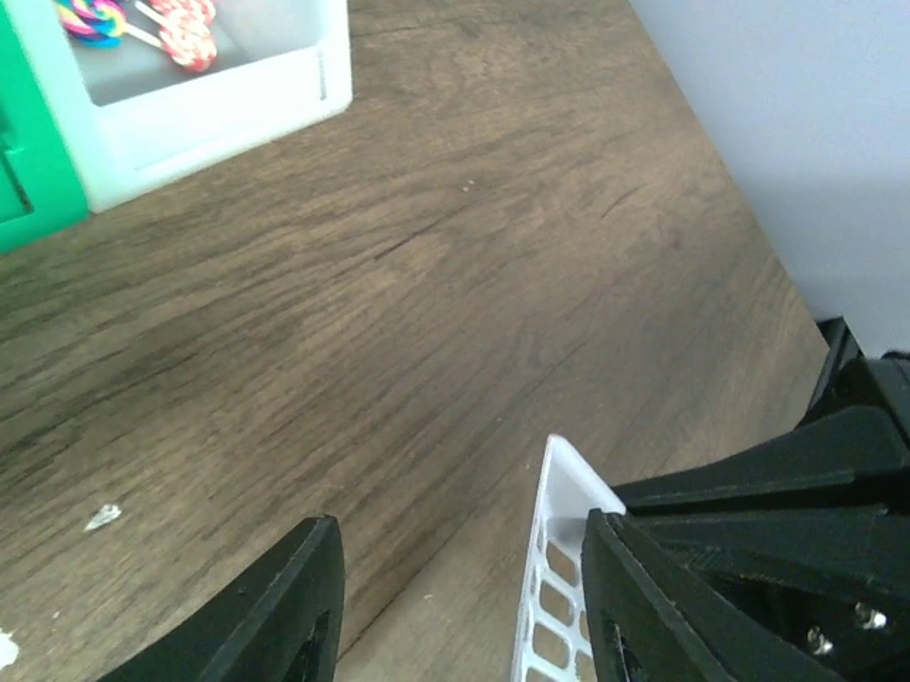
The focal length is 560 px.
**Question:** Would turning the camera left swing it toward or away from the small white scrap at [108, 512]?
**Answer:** toward

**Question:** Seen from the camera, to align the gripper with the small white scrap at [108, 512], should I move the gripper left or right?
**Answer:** left

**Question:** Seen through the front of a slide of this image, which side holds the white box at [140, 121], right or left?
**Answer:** left

